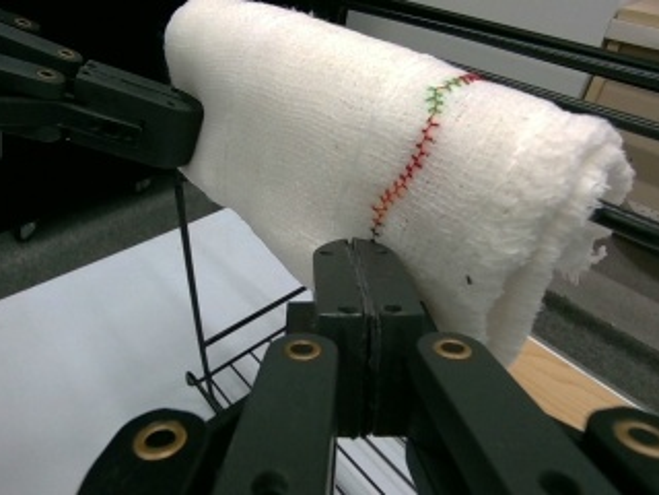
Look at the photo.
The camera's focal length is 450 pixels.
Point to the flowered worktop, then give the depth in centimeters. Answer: The camera can't see the flowered worktop from here.
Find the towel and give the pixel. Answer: <340, 124>
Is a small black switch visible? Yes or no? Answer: No.
